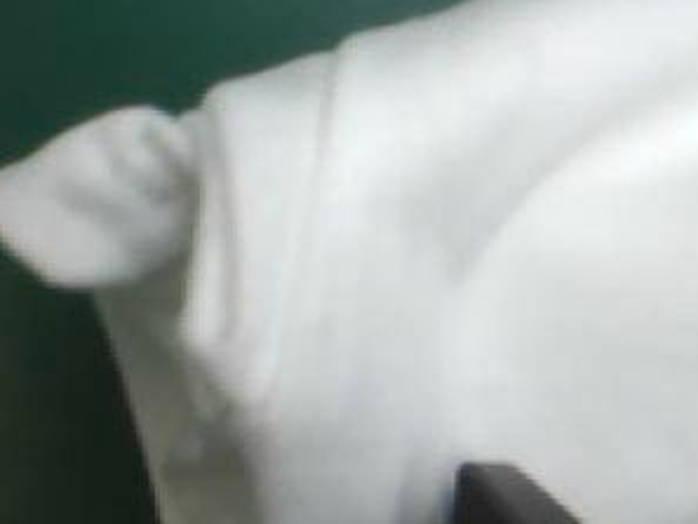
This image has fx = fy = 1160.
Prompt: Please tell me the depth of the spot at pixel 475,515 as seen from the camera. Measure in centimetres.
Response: 11.1 centimetres.

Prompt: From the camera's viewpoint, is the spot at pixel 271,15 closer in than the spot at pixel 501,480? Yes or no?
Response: no

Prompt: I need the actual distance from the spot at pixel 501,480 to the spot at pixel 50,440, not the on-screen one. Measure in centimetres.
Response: 8.5 centimetres or so.

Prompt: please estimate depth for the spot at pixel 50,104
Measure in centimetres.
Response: Estimated at 16.5 centimetres.

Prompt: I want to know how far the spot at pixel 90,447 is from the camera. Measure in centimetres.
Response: Maybe 17.5 centimetres.

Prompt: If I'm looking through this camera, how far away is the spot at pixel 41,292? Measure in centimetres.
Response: Close to 16.9 centimetres.

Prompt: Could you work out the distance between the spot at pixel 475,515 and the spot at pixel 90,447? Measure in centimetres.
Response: It's about 8.2 centimetres.

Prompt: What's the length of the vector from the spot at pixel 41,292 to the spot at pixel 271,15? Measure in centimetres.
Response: Best guess: 5.3 centimetres.

